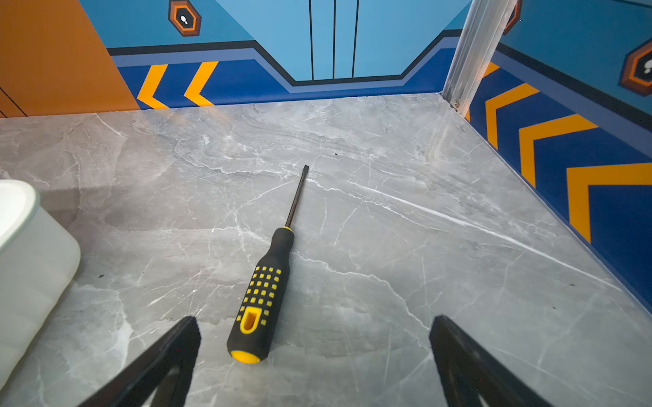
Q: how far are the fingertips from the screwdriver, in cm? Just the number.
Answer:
6.3
